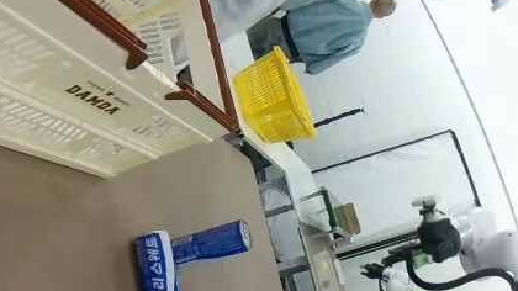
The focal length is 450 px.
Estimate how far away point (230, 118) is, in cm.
54.0
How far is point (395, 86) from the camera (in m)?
4.284
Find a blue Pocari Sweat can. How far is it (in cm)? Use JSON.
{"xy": [153, 245], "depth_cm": 61.2}
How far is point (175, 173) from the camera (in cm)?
85.0
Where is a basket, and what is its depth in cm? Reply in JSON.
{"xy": [273, 104], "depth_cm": 155.8}
